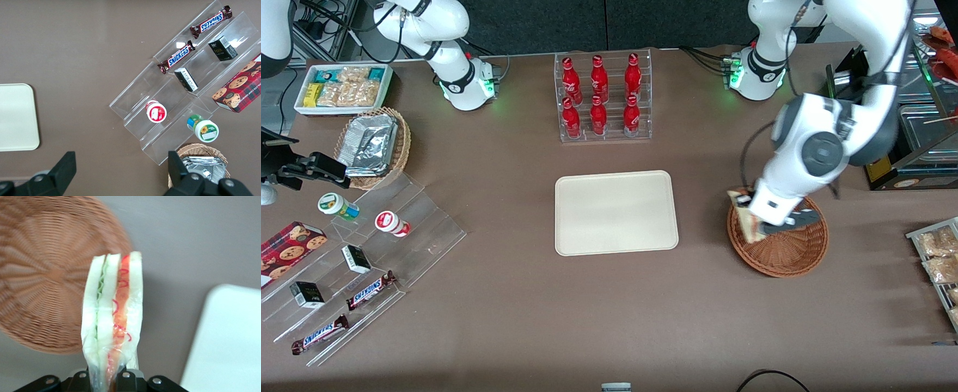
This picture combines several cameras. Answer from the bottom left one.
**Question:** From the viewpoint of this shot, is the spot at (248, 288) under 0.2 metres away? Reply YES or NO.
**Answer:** NO

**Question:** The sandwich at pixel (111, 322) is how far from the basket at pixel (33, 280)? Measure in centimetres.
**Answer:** 29.4 centimetres

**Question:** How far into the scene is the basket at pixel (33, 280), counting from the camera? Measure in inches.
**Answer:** 14.1 inches

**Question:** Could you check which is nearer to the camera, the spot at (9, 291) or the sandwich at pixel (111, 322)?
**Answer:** The sandwich at pixel (111, 322)

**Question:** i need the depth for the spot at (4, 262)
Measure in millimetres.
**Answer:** 348 millimetres

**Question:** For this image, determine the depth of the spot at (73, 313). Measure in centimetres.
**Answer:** 36.9 centimetres

